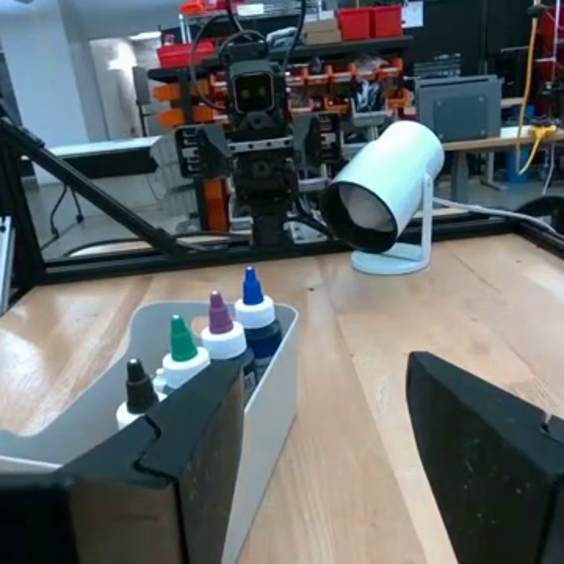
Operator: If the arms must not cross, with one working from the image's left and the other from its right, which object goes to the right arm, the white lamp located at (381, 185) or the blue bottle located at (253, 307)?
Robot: The white lamp.
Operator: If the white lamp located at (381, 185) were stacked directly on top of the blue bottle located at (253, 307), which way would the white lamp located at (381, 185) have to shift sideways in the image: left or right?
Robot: Left.
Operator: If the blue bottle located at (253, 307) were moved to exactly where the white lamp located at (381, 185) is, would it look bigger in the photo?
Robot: No.
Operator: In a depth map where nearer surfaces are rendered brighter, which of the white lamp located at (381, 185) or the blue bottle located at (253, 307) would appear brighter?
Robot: The blue bottle.
